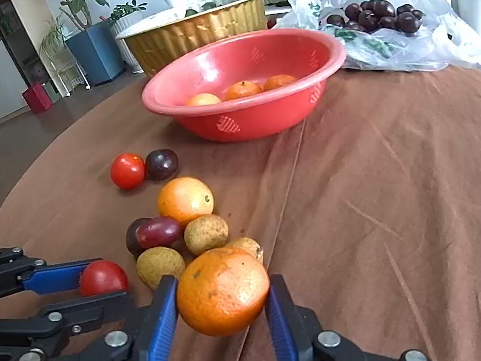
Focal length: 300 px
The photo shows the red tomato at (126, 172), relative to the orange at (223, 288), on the left.
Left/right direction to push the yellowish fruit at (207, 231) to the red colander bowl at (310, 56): right.
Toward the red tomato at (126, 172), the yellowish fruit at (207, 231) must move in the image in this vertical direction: up.
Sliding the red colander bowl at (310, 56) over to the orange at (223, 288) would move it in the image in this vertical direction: down.
